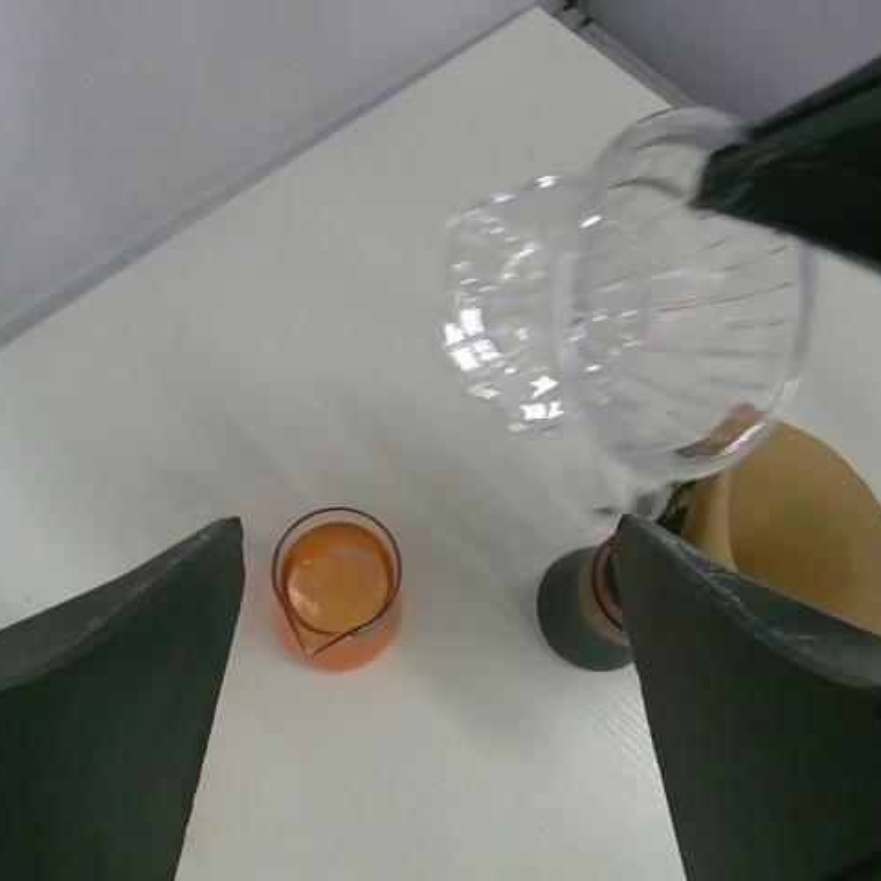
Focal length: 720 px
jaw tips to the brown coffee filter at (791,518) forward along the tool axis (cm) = 11
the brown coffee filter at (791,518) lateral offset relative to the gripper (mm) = right: 175
